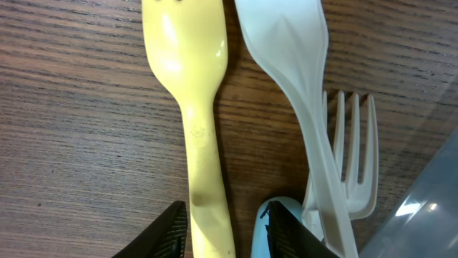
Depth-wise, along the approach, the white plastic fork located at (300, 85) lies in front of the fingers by 10 millimetres.
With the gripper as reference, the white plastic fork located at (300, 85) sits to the right.
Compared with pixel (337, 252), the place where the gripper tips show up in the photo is higher.
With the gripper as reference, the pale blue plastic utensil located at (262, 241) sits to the right.
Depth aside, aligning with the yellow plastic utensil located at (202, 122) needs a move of 9 millimetres to the left and 35 millimetres up.
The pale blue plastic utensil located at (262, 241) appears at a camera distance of 111 millimetres.
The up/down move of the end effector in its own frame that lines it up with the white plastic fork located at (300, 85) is 50 millimetres up.
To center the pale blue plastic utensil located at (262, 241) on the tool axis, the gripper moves 17 millimetres to the right and 25 millimetres down.
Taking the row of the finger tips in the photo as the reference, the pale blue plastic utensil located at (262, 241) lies below it.
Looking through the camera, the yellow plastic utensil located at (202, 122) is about 89 millimetres away.
